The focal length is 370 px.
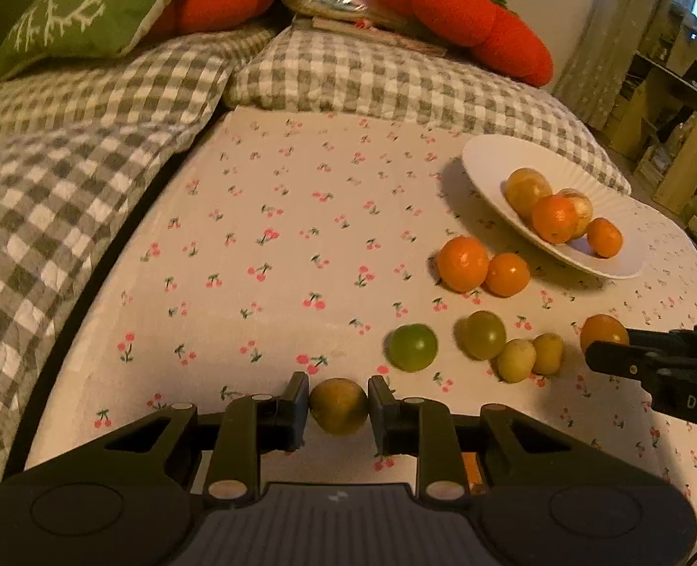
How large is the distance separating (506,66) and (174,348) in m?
0.581

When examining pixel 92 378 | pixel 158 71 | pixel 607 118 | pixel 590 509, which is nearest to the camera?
pixel 590 509

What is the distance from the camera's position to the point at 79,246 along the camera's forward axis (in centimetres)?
18.8

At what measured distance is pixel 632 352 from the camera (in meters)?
0.146

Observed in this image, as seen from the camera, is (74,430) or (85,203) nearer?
(74,430)

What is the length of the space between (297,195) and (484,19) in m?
0.413

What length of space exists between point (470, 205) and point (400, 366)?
197mm

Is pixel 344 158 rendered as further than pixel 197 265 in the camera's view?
Yes

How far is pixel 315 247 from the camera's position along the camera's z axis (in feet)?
0.855

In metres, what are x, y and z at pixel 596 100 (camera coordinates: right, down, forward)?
(1.529, -1.134, 1.682)

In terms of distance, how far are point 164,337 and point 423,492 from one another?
0.593ft

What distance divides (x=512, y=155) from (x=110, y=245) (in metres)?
0.389

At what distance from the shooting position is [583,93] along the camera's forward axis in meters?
1.682

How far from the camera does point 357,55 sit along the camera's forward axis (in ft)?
1.287

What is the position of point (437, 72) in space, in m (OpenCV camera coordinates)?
(0.117, -0.274, 0.414)

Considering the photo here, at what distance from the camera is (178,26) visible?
400mm

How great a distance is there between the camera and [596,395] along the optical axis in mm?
214

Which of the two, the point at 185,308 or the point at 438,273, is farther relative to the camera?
the point at 438,273

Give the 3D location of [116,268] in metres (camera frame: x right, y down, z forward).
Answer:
(-0.160, -0.012, 0.219)

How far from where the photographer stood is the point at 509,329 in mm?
240

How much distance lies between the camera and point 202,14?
1.302 feet

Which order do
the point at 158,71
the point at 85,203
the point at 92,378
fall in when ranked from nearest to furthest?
the point at 92,378, the point at 85,203, the point at 158,71

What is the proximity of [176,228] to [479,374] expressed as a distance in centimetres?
23.4
